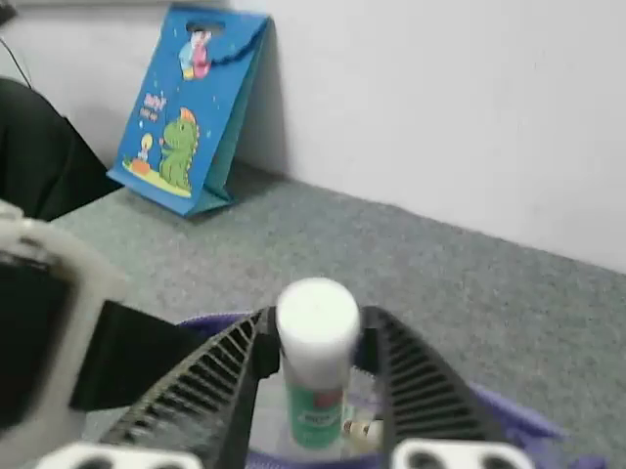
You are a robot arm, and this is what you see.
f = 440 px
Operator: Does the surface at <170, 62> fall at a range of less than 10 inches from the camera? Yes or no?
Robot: no
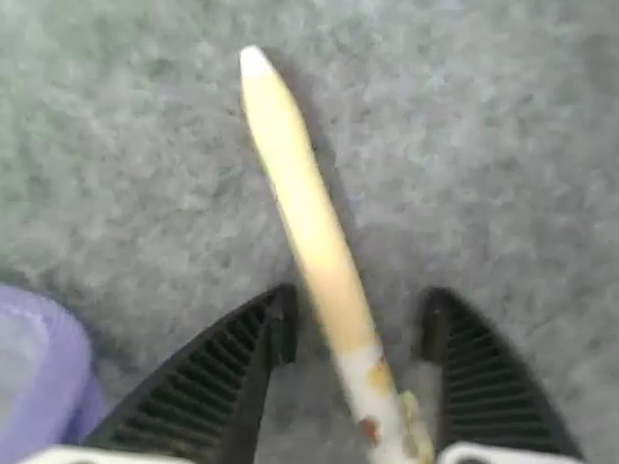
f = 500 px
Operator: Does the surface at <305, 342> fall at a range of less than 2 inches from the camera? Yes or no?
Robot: no
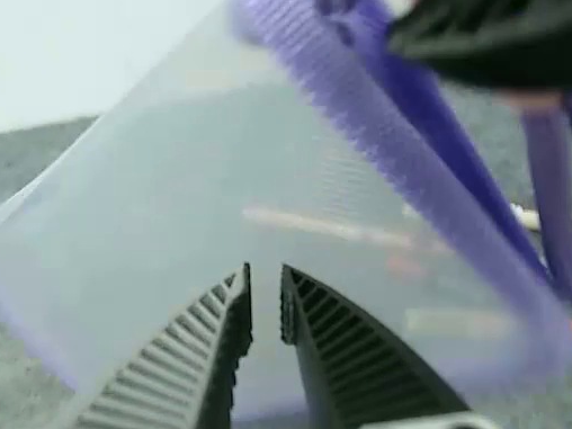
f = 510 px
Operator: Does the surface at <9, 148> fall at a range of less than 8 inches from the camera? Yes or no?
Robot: no
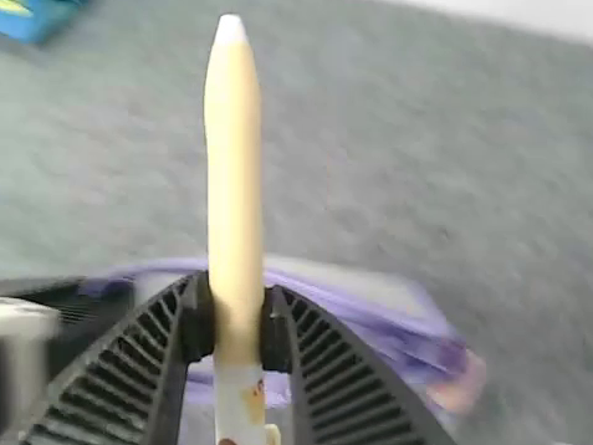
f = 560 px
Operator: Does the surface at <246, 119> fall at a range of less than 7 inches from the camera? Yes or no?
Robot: yes
